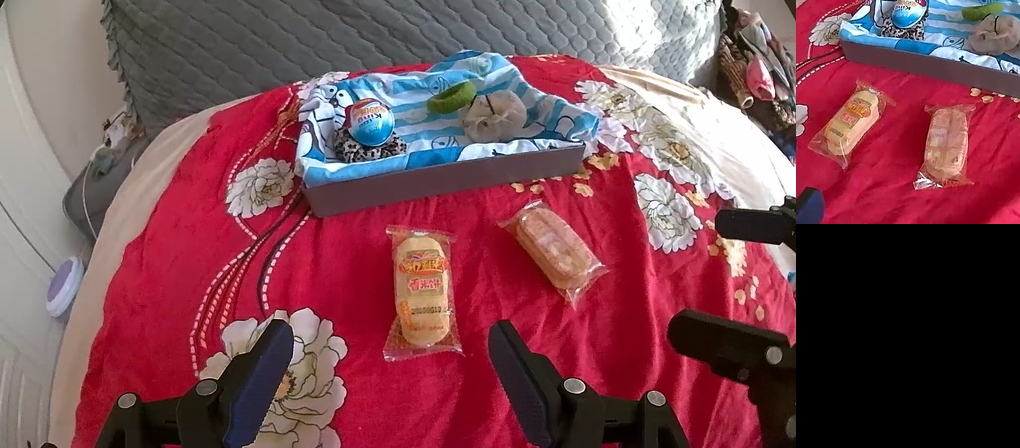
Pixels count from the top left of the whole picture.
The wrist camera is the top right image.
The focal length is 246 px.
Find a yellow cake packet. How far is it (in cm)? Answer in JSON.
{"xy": [848, 125], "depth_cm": 26.0}
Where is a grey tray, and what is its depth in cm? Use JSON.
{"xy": [948, 73], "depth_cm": 30.5}
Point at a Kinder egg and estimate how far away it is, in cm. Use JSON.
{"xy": [910, 12], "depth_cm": 34.7}
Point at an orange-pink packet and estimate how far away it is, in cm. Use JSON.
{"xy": [948, 145], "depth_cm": 23.3}
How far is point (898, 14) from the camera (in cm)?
34.9
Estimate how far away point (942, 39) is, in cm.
36.7
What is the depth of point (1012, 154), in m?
0.240
